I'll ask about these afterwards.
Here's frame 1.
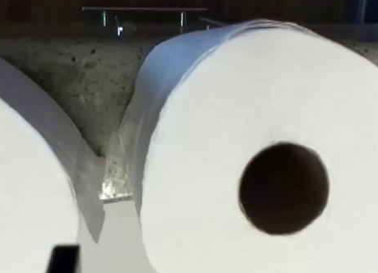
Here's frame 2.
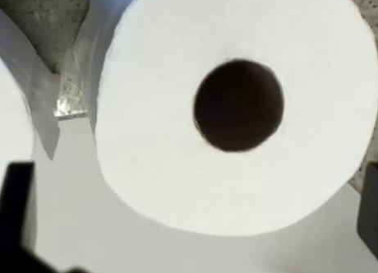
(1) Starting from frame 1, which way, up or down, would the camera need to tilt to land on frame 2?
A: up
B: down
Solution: B
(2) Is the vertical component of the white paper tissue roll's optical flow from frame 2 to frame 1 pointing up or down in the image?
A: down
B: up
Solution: A
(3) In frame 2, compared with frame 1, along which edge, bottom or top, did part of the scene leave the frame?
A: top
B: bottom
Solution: A
